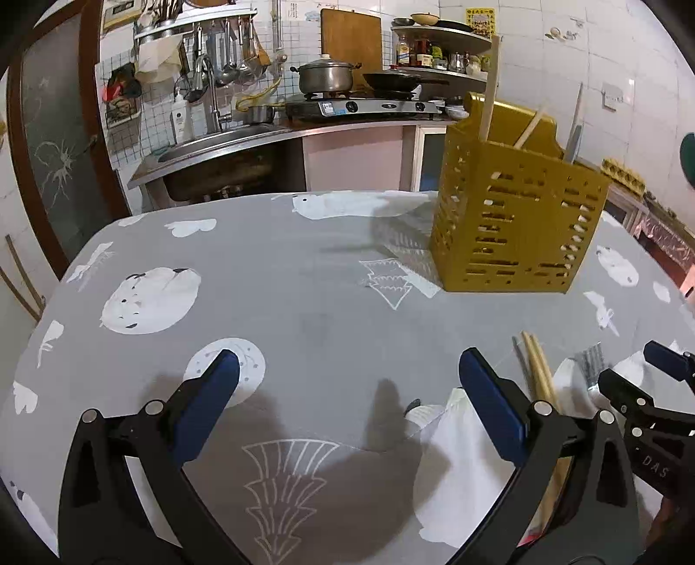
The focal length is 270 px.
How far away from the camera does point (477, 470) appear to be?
4.34 inches

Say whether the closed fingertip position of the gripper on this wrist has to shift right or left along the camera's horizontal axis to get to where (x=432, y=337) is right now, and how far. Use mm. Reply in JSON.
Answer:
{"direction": "right", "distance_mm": 62}

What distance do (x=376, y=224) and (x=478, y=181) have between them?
15.0 centimetres

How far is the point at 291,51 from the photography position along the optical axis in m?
1.044

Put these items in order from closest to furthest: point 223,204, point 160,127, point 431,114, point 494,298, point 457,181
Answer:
point 457,181
point 494,298
point 223,204
point 160,127
point 431,114

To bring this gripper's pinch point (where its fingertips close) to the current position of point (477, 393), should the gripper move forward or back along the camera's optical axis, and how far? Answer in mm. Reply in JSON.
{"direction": "back", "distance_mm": 41}

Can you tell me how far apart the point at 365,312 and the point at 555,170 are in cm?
18.8

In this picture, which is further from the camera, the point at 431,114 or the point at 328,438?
the point at 431,114

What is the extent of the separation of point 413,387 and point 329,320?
0.079 metres

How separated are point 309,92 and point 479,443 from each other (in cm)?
128.5

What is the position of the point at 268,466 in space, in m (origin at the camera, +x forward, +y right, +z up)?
(0.117, -0.044, -0.105)

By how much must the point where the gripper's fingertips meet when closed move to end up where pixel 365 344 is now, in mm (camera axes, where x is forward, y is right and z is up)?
(53, 13, -12)

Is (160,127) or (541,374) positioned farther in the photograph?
(160,127)

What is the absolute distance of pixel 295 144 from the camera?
0.896 m

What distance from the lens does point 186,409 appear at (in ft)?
0.215

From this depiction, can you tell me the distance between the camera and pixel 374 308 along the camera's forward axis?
0.207 metres

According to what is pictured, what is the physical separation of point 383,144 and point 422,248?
3.435 feet

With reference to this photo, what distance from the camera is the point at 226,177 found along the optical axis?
84.6cm

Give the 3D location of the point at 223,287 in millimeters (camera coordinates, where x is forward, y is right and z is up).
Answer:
(224, -112, -10)

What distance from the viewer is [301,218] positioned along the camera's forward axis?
12.14 inches

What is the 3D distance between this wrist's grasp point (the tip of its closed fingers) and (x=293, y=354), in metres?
0.061

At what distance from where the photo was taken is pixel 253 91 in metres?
1.066

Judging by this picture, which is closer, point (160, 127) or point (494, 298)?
point (494, 298)

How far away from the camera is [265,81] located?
1.068 meters

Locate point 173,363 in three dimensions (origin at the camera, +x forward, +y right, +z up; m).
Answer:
(0.162, -0.130, -0.065)

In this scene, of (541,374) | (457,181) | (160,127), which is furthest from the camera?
(160,127)

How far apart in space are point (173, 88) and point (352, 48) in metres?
1.037
